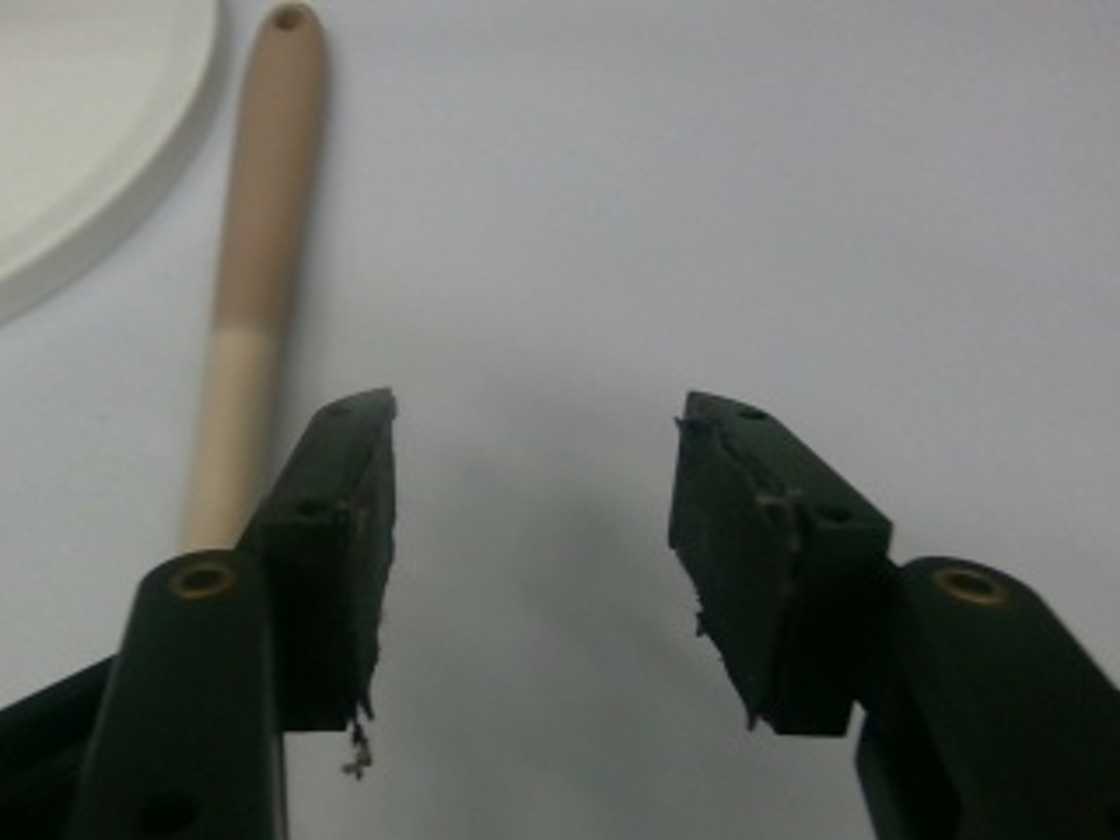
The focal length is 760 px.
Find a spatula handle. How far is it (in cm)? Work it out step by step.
Position in the image: (253, 278)
Edges: (218, 271), (294, 282)
Apparent size = √((294 − 218)² + (282 − 271)²) = 77 px
Real size ≈ 1.7 cm
Depth = focal length × real size / apparent size = 760 × 1.7 / 77 = 16.8 cm
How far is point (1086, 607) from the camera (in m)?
0.16
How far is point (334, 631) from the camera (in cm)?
7.5
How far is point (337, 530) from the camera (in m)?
0.07
